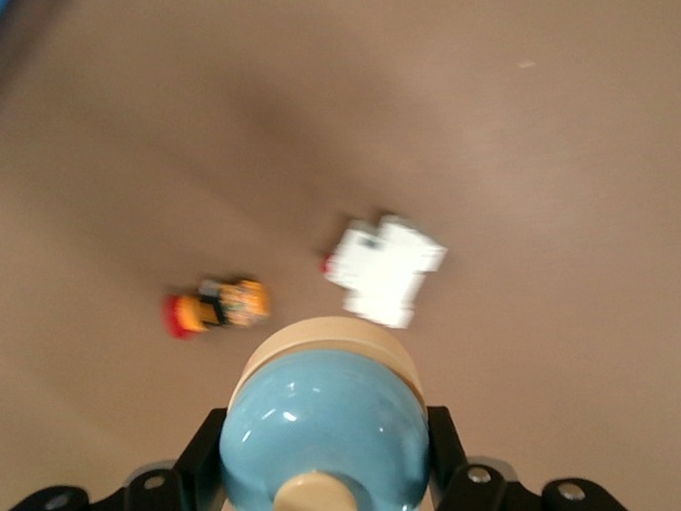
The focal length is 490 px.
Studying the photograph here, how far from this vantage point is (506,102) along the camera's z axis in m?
0.351

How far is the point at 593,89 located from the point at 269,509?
350mm

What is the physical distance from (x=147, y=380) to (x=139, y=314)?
0.066 meters

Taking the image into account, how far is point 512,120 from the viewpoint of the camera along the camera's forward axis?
35.4cm

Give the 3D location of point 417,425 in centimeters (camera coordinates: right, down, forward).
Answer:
(2.0, 4.4, 12.5)

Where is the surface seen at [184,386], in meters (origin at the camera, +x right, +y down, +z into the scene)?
(-0.145, 0.122, 0.457)

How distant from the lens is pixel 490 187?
370 millimetres

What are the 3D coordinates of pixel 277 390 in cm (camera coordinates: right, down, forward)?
(-1.6, 3.4, 12.5)

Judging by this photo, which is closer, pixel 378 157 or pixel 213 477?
pixel 213 477

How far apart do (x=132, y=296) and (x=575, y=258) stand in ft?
1.239

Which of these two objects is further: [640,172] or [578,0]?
[640,172]

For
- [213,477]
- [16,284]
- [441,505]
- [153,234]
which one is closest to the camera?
[441,505]

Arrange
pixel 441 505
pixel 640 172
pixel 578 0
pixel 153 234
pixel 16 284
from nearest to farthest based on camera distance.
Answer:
pixel 441 505 < pixel 578 0 < pixel 640 172 < pixel 153 234 < pixel 16 284

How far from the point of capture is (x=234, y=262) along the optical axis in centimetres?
41.5

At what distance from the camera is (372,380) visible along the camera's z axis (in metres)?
0.124

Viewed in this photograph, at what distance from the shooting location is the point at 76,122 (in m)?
0.397

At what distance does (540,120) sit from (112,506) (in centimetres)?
34.9

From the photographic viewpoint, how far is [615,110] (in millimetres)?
342

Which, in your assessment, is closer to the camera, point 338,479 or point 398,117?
point 338,479

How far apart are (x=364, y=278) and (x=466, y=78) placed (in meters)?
0.166

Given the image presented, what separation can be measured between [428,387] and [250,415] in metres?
0.326

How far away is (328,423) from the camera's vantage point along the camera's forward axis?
0.117 metres

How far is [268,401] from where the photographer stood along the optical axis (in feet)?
0.406
